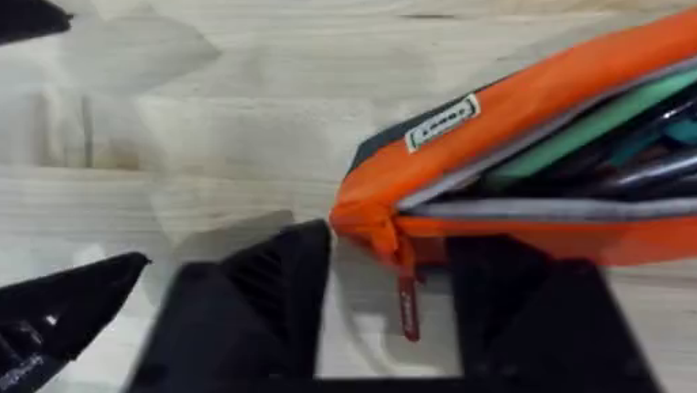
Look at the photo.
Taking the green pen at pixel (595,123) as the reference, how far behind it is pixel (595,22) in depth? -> 0.041 m
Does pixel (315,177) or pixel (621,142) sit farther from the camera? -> pixel (315,177)
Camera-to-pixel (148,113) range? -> 0.311 m
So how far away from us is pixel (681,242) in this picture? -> 0.191 m
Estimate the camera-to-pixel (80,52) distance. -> 0.321 m
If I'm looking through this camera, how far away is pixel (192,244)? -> 0.308 m
